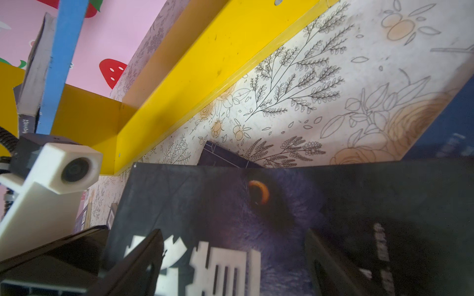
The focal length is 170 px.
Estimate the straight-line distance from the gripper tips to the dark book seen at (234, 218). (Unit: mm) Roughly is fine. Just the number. 17
